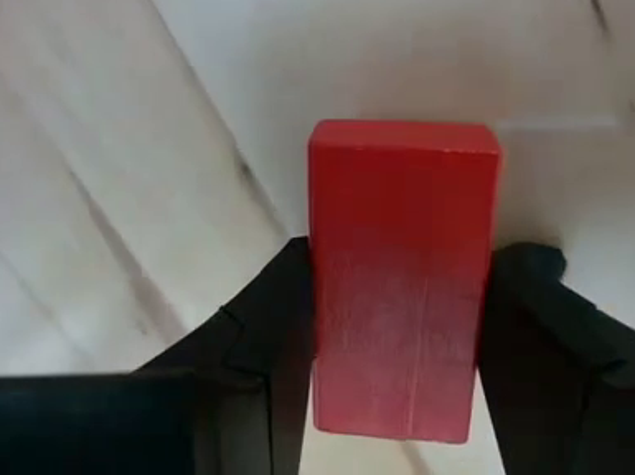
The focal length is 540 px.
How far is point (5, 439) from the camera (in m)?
0.035
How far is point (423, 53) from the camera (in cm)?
9.6
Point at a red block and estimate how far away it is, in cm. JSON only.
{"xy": [403, 175], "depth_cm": 8.7}
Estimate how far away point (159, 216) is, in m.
0.133
